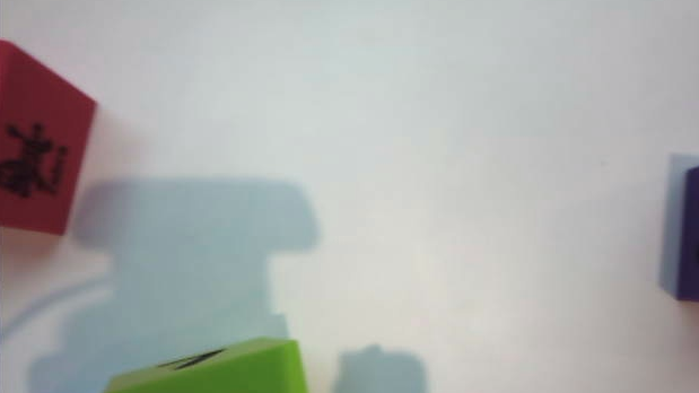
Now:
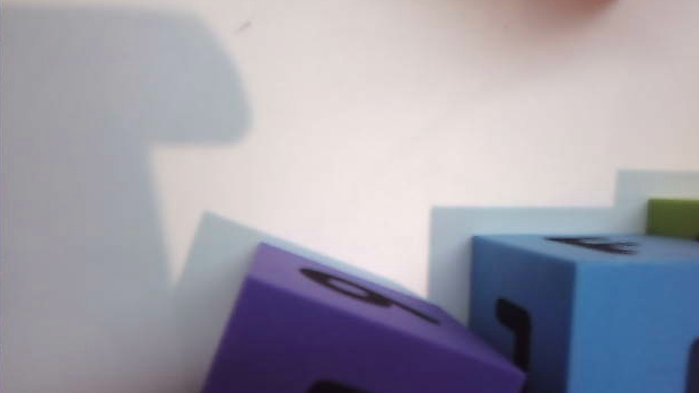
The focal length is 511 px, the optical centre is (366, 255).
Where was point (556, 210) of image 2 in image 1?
[61, 391]
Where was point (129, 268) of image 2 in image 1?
out of view
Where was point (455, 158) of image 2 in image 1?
out of view
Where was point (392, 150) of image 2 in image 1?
out of view
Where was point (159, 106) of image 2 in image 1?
out of view
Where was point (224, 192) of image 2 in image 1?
out of view
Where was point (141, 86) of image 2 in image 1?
out of view
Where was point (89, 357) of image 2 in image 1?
out of view
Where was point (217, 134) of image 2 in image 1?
out of view
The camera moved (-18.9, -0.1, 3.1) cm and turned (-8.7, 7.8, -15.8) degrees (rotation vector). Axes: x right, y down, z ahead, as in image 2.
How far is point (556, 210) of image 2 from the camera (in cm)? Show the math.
Same point in image 1: (61, 391)
Lens distortion: small
With the camera's turn undone = (61, 391) rotated by (8.7, -7.8, 15.8) degrees = (-53, 216)
Parallax in x = -53 − 556 = -609 px
Pixels from centre = -53 − 366 = -419 px
Depth = (focal length × move right − pixels from centre × move ahead) / parallax = (511 × (-18.9) − (-419) × 3.1) / (-609) = (-9657.9 − (-1298.9)) / (-609) = -8359 / (-609) = 13.7 cm
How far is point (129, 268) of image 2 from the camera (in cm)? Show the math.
Same point in image 1: out of view, so can't triangulate
Depth by eye ≈ 12.3 cm
